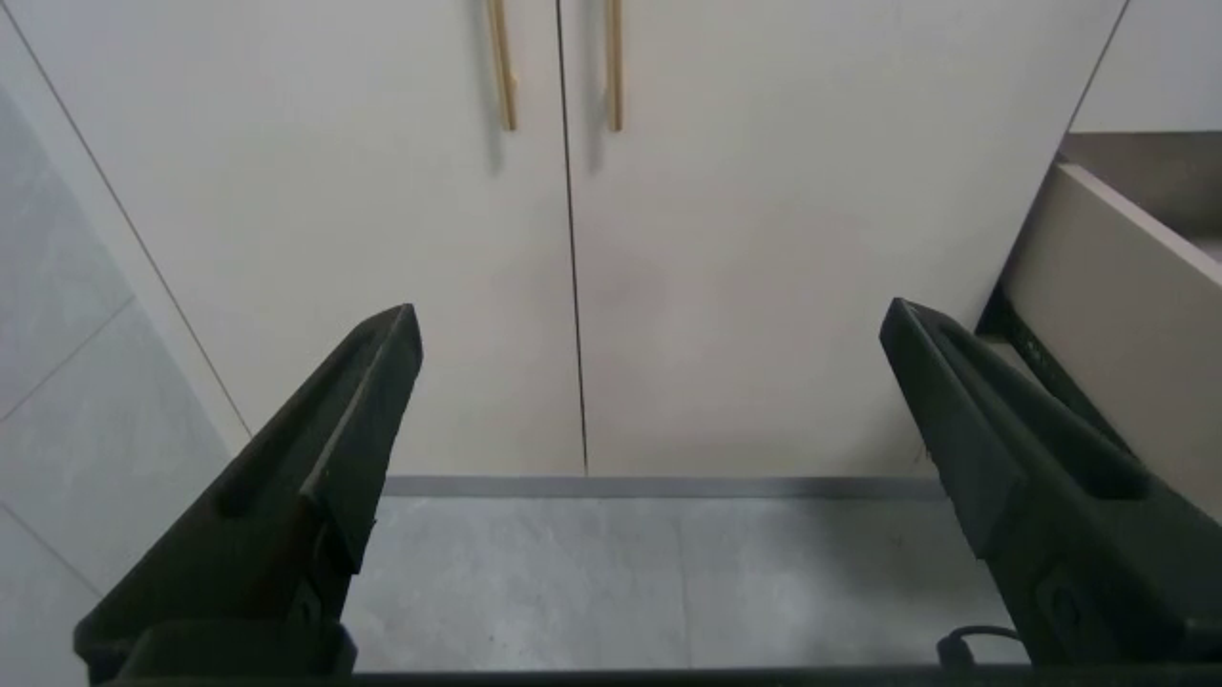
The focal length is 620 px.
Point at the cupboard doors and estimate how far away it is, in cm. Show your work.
Location: (764, 229)
Edge pixels: (575, 237), (1014, 237)
Size in the image = 1014 - 575 = 439 px
True size ≈ 40.3 cm
Depth = focal length × true size / size in the image = 620 × 40.3 / 439 = 56.9 cm
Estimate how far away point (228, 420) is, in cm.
71.0
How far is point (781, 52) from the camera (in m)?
0.463
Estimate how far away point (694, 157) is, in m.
0.517
